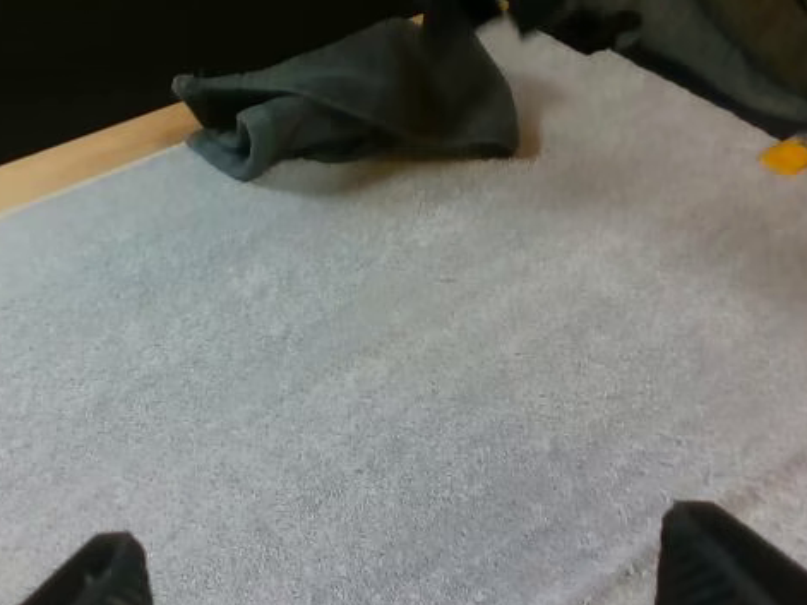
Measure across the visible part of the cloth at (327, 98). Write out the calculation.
Physical size ≈ 22.4 cm
Edges: (195, 111), (505, 82)
Apparent size = √((505 - 195)² + (111 - 82)²) = 311 px
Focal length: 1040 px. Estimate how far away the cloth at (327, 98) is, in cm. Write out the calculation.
Depth = focal length · physical size / apparent size = 1040 · 22.4 / 311 = 74.9 cm
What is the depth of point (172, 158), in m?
0.717
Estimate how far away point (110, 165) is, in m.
0.711
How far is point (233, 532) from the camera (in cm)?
49.7
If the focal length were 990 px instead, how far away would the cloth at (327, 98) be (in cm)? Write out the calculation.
Depth = focal length · physical size / apparent size = 990 · 22.4 / 311 = 71.3 cm
